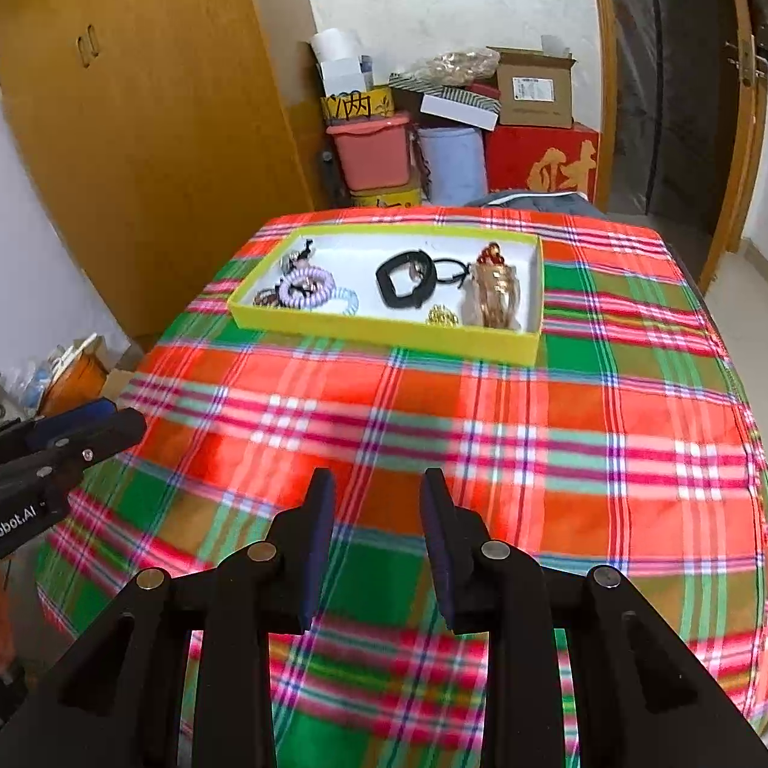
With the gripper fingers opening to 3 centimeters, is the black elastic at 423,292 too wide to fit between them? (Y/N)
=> Y
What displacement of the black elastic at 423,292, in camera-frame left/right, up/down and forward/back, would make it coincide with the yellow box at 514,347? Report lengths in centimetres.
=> right: 5.9 centimeters, down: 5.3 centimeters and back: 5.8 centimeters
